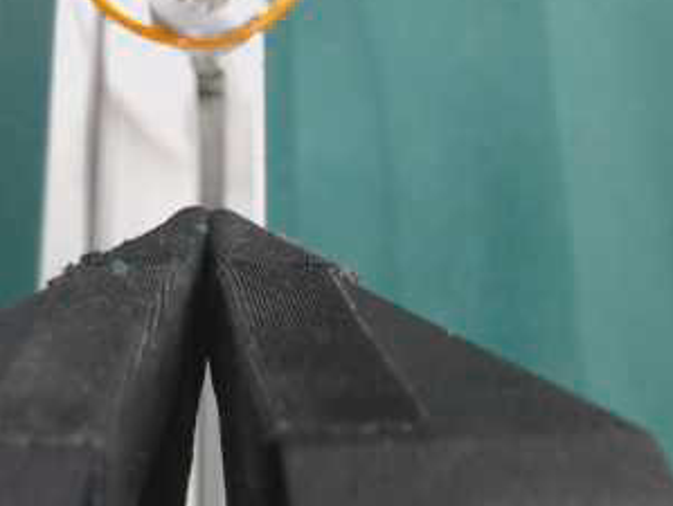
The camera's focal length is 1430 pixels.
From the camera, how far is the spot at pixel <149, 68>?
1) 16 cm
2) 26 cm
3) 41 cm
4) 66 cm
3) 41 cm
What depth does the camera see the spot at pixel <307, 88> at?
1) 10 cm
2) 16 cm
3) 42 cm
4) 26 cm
3) 42 cm
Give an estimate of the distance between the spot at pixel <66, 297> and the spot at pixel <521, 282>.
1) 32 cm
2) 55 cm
1) 32 cm
